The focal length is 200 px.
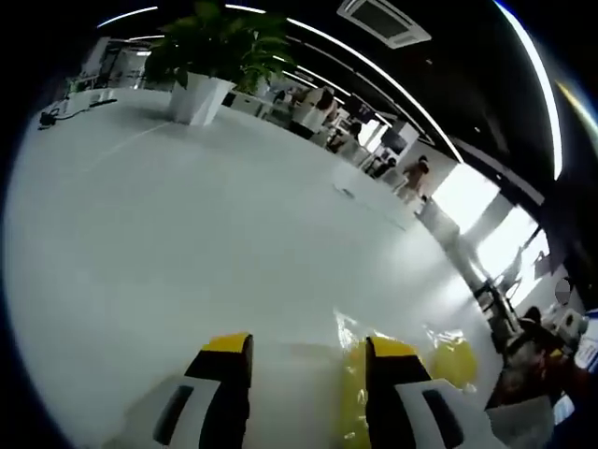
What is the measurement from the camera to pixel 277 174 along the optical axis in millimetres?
352

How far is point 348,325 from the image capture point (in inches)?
6.98

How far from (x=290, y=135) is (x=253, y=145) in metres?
0.43

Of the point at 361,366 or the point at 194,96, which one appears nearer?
the point at 361,366

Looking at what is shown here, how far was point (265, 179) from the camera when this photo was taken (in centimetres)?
30.9

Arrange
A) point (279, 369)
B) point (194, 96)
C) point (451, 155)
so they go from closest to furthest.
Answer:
point (279, 369), point (194, 96), point (451, 155)

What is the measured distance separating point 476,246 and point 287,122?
14.719ft

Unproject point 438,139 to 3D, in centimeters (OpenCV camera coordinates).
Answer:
(368.2, -292.2, 414.3)

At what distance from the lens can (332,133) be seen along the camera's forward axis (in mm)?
2901

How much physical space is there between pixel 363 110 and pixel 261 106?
1636mm

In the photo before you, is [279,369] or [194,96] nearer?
[279,369]

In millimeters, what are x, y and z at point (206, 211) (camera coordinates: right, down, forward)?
(-106, -32, 184)

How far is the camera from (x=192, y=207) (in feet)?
0.58

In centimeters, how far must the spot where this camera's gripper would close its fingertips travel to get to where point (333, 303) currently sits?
7.1

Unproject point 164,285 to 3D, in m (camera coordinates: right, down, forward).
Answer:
(-0.102, 0.030, 0.110)

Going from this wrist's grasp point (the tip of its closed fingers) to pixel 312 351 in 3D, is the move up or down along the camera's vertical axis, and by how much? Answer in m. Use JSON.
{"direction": "down", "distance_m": 0.034}

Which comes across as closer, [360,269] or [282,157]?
[360,269]

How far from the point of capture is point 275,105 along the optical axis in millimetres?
2473

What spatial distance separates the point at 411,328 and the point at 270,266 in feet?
0.67

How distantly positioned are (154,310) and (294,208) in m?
0.23

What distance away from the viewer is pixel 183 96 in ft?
0.96

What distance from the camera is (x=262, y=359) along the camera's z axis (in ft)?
0.37

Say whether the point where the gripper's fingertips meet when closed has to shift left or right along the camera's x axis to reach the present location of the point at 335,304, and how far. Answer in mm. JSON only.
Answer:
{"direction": "right", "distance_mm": 30}

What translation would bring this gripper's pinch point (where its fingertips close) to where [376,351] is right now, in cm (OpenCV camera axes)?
(3.6, 0.4, -4.0)

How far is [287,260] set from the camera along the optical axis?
20.0 centimetres

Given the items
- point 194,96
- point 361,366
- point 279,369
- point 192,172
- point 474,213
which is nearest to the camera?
point 279,369

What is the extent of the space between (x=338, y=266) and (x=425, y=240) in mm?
617
